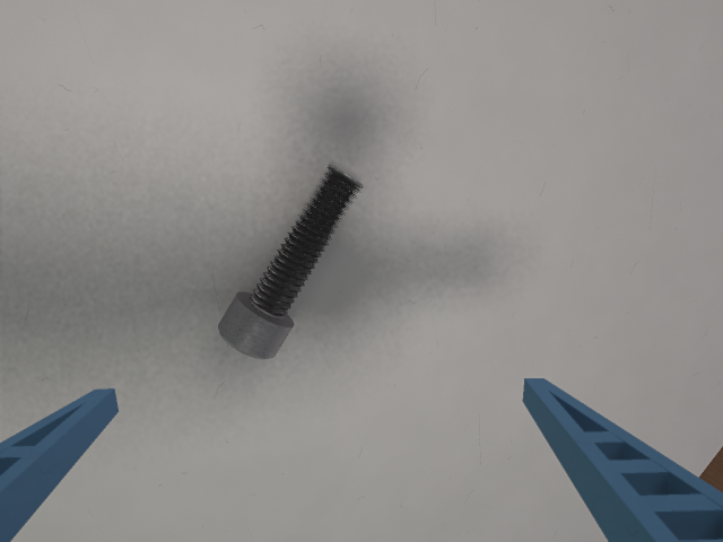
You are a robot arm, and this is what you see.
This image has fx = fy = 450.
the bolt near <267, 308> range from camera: 21 cm
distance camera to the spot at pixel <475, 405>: 29 cm
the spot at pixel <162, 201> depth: 20 cm
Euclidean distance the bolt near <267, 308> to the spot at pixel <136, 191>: 8 cm
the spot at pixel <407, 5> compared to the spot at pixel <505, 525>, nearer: the spot at pixel <407, 5>
